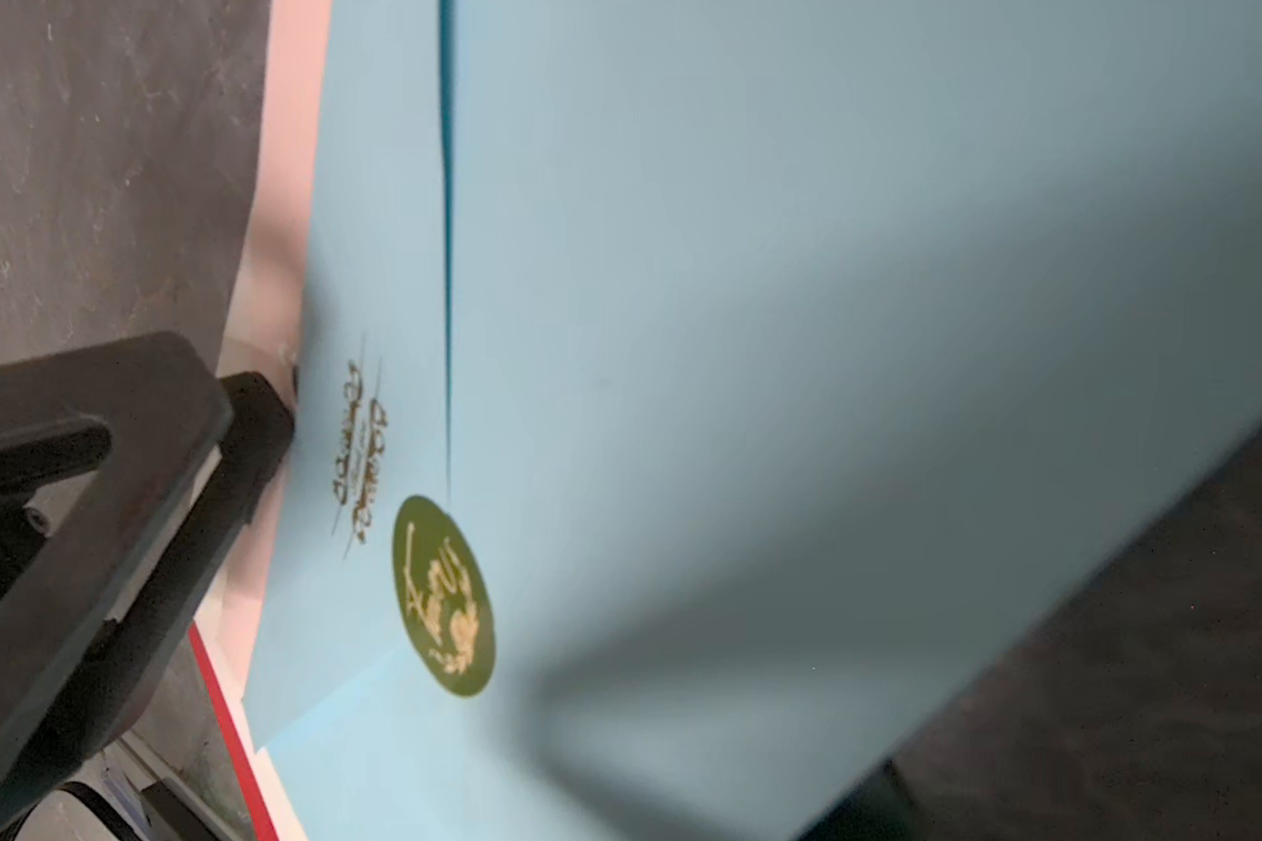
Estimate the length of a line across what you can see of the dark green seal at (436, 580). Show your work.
True size: about 3.3 cm
Opposite edges: (411, 496), (471, 695)
Size in the image = sqrt((471 - 411)^2 + (695 - 496)^2) = 208 px
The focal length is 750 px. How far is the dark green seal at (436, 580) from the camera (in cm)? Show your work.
Depth = focal length * true size / size in the image = 750 * 3.3 / 208 = 11.9 cm
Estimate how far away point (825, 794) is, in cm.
8.1
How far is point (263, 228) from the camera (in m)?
0.14
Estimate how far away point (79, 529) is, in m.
0.10
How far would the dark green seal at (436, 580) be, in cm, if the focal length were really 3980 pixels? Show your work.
Depth = focal length * true size / size in the image = 3980 * 3.3 / 208 = 63.1 cm
